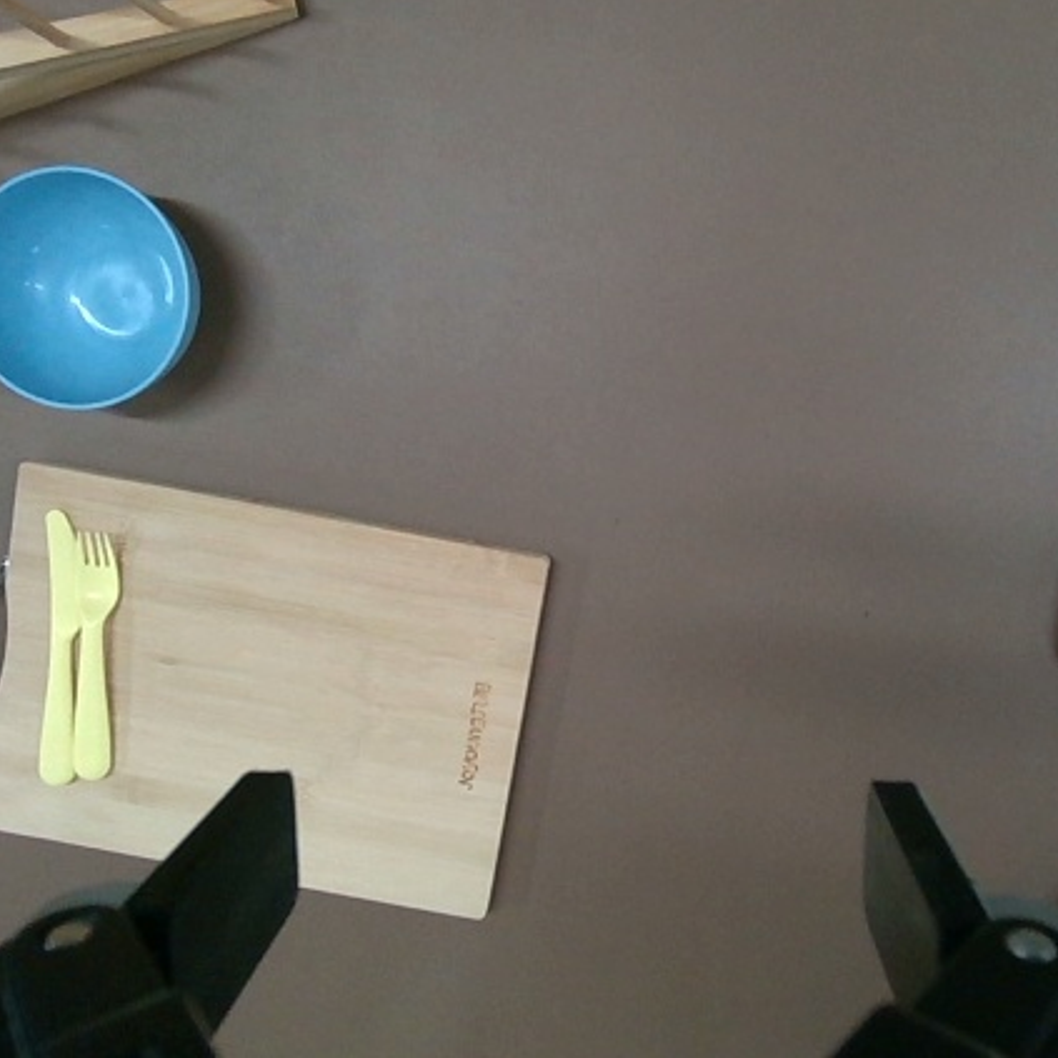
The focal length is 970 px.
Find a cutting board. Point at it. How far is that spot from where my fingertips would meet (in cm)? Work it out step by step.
Where the fingertips would meet: pixel (582, 835), depth ≈ 16.4 cm
Cutting board: pixel (348, 656), depth ≈ 60.0 cm
Forward = object depth - fingertip depth = 60.0 - 16.4 = 43.6 cm
Right of the fingertips ≈ -17.2 cm
Down from the fingertips ≈ 5.4 cm
Distance = √(forward² + right² + down²) = √(43.6² + (-17.2)² + 5.4²) = 47.2 cm
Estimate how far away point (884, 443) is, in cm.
60.1
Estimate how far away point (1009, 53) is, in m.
0.579
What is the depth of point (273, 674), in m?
0.601
